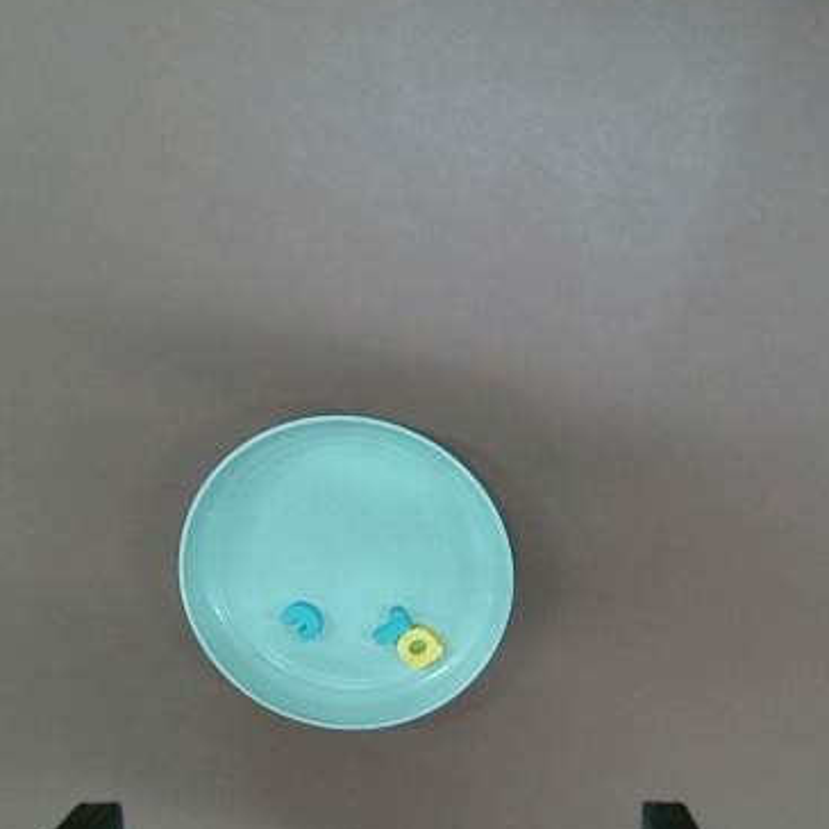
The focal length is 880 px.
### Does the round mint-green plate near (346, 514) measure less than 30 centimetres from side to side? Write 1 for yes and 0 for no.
1

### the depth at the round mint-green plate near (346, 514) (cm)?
Depth: 53.2 centimetres.

